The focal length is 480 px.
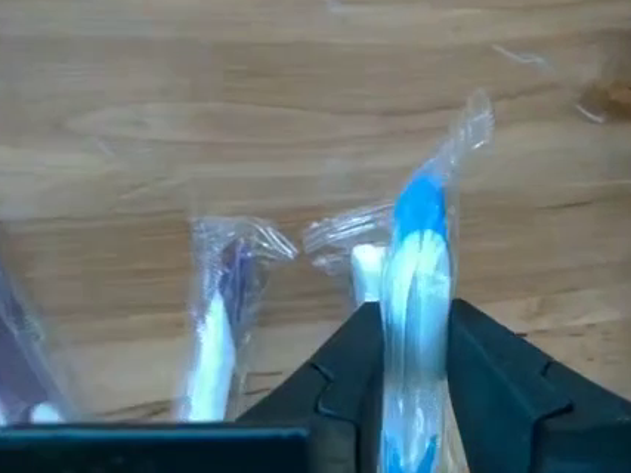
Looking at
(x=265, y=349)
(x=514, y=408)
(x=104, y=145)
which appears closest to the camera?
(x=514, y=408)

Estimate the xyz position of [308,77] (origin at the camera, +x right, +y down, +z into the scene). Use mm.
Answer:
(-1, -37, 113)

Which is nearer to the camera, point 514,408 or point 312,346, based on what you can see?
point 514,408

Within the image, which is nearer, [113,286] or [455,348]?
[455,348]

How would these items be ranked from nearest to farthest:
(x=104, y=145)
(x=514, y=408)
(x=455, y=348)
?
(x=514, y=408)
(x=455, y=348)
(x=104, y=145)

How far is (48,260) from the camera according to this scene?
116 mm

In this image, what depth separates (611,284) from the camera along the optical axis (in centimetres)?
14.2

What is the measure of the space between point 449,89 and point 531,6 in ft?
0.096

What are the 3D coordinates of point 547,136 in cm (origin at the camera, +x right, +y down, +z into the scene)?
(6.4, -2.7, 12.5)

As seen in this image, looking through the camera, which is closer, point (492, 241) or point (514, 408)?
point (514, 408)

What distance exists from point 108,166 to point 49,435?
8.5cm

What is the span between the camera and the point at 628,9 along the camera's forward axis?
117 millimetres

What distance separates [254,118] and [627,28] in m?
0.102

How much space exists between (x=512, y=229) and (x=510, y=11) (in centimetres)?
5.8

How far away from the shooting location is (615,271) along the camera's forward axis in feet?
0.461

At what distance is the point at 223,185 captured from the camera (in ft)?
0.384

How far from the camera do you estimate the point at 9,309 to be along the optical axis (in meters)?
0.118

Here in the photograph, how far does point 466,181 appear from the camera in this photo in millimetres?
125

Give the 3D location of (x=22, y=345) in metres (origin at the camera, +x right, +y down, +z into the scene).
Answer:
(-0.067, 0.025, 0.120)

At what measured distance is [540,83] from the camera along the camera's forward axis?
0.120 meters

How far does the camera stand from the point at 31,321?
0.119m

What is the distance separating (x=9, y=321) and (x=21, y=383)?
0.016 m

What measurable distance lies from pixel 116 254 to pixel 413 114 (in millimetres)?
79
